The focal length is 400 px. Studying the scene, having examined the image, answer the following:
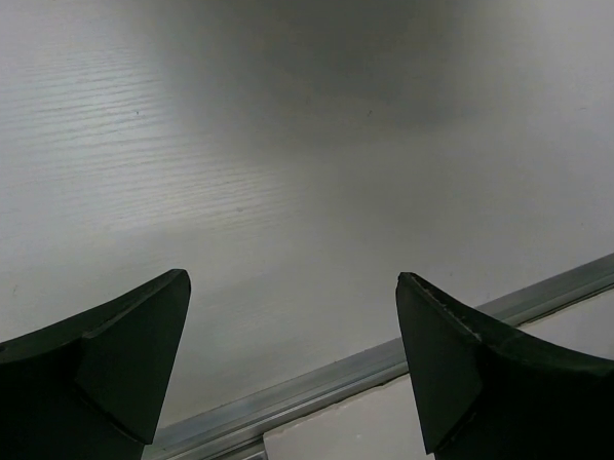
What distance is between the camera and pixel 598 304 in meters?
0.411

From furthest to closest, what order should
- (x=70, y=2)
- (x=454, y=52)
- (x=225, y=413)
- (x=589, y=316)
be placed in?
(x=589, y=316) > (x=454, y=52) > (x=225, y=413) > (x=70, y=2)

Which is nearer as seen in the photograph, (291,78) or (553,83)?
(291,78)

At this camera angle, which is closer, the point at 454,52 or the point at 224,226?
the point at 224,226

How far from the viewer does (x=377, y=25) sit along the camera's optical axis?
0.324 m

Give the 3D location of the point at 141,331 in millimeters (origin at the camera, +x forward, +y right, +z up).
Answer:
(108, -45, -27)

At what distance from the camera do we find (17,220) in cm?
24.3

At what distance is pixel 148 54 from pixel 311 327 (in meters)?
0.224

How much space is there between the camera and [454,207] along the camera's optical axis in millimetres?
354

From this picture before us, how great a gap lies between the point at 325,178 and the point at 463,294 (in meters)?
0.164

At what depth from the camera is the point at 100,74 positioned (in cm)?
25.6

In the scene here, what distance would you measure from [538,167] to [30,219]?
42.1 cm

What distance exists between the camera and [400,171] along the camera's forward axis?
0.335 m

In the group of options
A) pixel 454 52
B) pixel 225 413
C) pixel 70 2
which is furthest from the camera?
pixel 454 52

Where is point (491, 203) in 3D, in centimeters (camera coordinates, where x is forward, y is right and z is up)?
(36.7, 16.8, 2.4)

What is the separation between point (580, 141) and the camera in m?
0.406

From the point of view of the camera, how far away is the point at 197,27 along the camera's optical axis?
276 mm

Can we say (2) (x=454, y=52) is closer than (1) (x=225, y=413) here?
No

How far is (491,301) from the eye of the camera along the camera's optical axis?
1.209ft

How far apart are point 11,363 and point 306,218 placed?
0.250 meters

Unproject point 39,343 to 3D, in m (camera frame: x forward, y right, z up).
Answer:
(0.079, -0.054, -0.023)

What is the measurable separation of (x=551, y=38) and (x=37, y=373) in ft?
1.571

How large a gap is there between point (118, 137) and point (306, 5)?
16.8 cm
